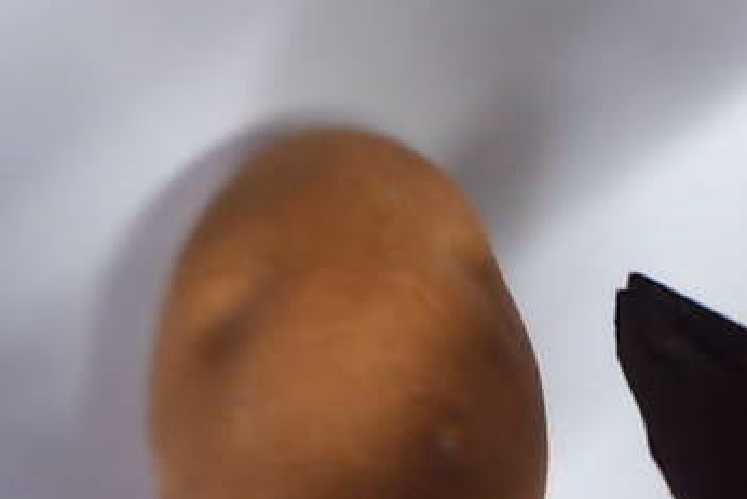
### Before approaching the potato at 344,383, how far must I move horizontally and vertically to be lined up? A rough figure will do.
Right: 1 centimetre; down: 2 centimetres

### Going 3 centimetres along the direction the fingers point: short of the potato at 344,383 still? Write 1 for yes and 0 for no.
0

